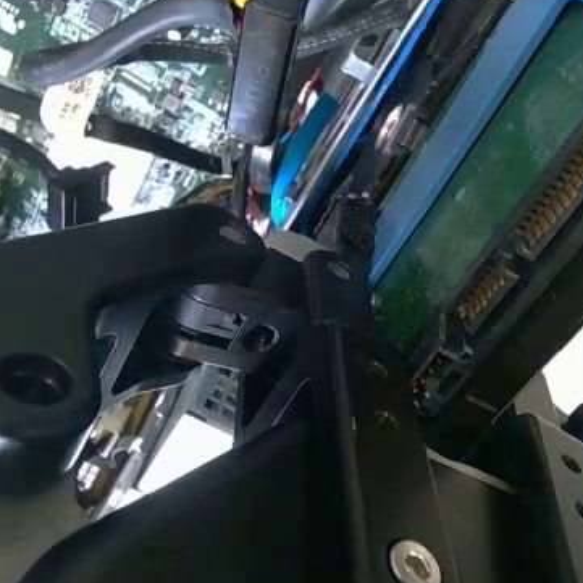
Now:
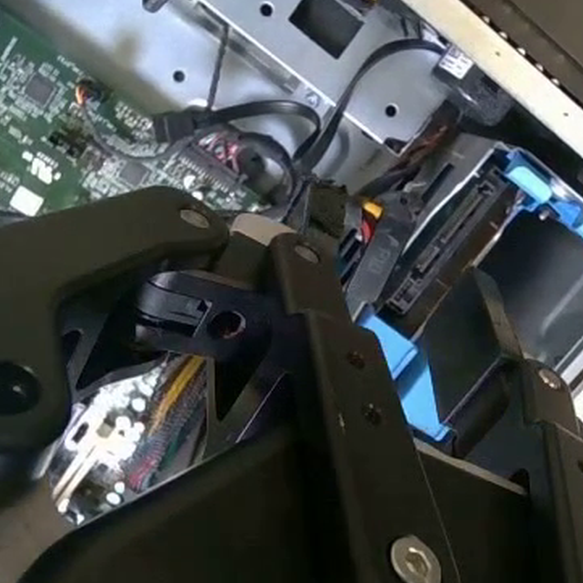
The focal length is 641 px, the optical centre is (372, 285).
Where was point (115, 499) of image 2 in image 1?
hidden
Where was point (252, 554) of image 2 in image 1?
on the gripper
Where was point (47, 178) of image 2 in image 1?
[11, 28]
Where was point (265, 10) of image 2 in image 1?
out of view
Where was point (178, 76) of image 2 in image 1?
out of view
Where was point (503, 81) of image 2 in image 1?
out of view
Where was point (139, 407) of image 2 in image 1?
hidden
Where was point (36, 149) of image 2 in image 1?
out of view
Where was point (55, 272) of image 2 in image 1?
on the gripper
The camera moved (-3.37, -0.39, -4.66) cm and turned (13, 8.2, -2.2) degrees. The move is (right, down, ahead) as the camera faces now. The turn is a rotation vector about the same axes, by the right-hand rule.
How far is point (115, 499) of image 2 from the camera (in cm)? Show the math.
Match in image 1: hidden, so can't triangulate
Estimated depth ~ 37.4 cm
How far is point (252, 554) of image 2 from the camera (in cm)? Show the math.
Match in image 1: it moves with the camera, so can't triangulate
Estimated depth ~ 6.5 cm
